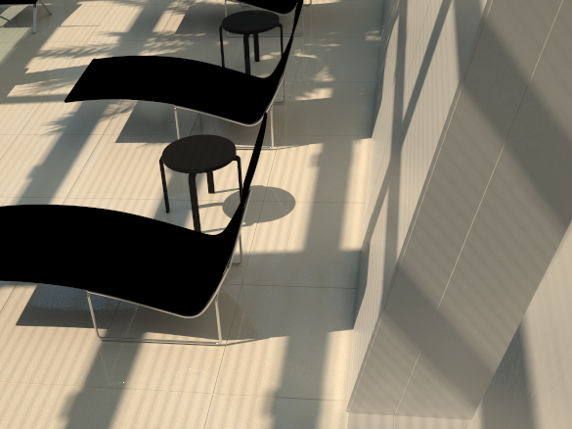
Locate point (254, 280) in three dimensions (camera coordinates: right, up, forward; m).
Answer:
(-0.22, -0.46, 6.05)

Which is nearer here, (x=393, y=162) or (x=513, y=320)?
(x=513, y=320)

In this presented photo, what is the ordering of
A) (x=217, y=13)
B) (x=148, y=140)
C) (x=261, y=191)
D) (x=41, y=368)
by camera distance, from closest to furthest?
1. (x=41, y=368)
2. (x=261, y=191)
3. (x=148, y=140)
4. (x=217, y=13)

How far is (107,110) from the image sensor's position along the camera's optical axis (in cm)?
858

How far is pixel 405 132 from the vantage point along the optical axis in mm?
5350

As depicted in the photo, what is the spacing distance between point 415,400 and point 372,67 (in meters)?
5.00

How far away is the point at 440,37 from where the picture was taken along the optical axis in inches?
190

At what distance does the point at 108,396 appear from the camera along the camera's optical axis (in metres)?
5.06

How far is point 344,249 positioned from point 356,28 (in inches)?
169

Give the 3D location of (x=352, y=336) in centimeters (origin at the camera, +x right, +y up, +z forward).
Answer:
(43, -77, 548)

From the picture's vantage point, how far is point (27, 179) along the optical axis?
747 centimetres

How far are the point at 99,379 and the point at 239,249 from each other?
164 centimetres

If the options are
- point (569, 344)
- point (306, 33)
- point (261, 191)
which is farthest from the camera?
point (306, 33)

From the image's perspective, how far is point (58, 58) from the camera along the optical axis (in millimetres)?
9788

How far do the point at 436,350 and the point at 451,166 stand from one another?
106cm

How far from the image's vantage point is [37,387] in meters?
5.15

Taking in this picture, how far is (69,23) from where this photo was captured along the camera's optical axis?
35.0 ft

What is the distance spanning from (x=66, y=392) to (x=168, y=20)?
21.0 feet

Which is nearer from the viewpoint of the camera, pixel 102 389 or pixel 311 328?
pixel 102 389

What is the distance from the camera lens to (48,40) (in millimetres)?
10256

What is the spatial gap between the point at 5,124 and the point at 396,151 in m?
4.43

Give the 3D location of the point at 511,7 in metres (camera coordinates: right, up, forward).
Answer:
(0.87, 0.77, 3.67)

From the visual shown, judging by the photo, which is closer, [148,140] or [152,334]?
[152,334]
